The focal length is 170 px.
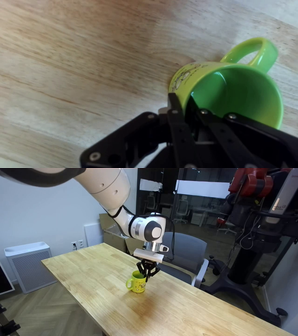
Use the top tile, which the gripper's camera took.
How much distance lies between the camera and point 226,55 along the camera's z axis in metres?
0.222

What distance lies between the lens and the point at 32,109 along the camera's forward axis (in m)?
0.230

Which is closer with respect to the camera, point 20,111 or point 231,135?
point 231,135

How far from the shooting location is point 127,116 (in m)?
0.237

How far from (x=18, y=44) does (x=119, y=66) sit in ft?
0.430

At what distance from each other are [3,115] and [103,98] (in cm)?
13.6

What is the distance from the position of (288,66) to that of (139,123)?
0.788 ft

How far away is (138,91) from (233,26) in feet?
0.502

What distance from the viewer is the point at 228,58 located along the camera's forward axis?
220mm

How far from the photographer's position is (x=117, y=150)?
88 mm

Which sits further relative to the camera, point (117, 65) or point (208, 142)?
point (117, 65)

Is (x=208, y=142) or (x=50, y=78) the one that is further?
(x=50, y=78)

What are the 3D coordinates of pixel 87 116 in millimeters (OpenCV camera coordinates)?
(-86, 43, 234)

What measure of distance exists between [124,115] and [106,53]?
0.288 feet

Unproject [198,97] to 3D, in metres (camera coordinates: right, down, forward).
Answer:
(0.067, 0.017, 0.235)

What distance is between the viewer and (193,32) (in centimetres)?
22.5

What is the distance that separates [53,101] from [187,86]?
0.599ft

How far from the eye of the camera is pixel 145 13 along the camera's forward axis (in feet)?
0.722

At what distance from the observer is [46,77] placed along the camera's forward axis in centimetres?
22.6

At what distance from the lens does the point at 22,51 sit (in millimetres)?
220

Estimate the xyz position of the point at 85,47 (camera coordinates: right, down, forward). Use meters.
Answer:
(-0.084, -0.049, 0.223)
